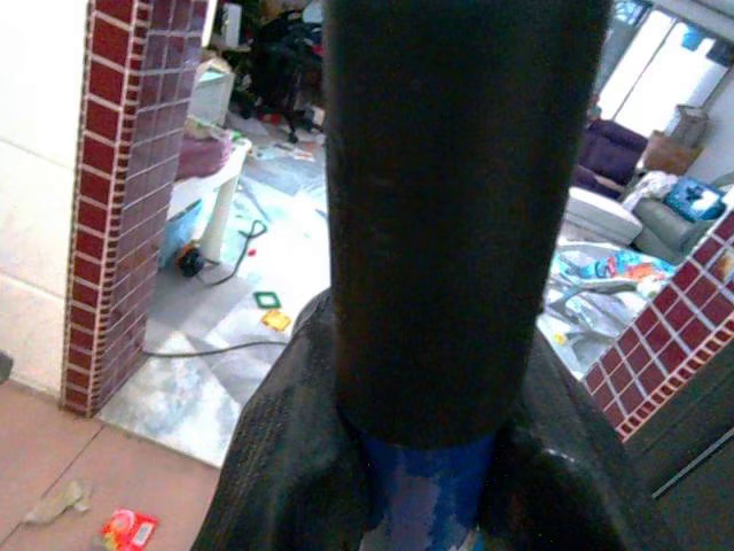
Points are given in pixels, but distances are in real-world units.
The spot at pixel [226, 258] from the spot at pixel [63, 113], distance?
81 centimeters.
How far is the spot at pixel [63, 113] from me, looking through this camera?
61 centimeters.
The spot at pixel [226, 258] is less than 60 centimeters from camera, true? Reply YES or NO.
NO.
